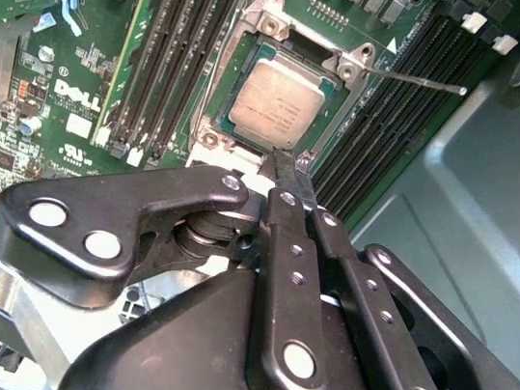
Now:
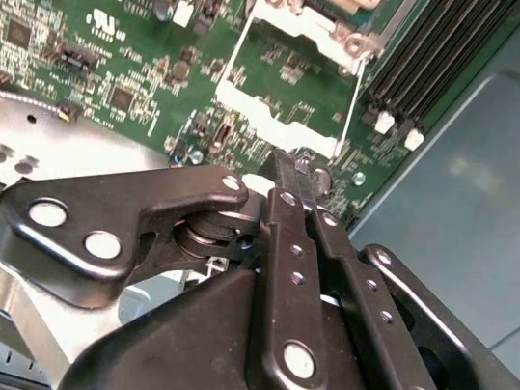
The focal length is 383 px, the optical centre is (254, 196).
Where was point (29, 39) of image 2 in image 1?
[13, 163]
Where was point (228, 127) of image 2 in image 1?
hidden
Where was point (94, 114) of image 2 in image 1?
hidden
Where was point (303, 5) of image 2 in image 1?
[234, 144]
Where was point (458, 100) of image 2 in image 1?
[372, 209]
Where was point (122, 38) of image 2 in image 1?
[89, 163]
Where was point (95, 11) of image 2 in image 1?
[66, 145]
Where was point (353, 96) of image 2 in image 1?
hidden
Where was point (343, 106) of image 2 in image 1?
hidden
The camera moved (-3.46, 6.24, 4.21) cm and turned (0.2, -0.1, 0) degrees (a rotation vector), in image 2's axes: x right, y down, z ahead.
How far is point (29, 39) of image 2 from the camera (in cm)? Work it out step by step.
In image 1: (13, 163)
Lens distortion: small
Without the rotation = (13, 163) rotated by (-0.2, 0.1, 0) degrees = (14, 164)
Disparity in y = 164 - 39 = 125 px
Pixels from centre = 164 - 196 = -32 px
Depth = (focal length * move down - pixels from centre * move ahead) / disparity = (383 * 6.24 - (-32) * 4.21) / 125 = (2389.92 - (-134.72)) / 125 = 2524.64 / 125 = 20.2 cm
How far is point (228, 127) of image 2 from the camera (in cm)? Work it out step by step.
In image 1: hidden, so can't triangulate
Estimated depth ~ 21.0 cm
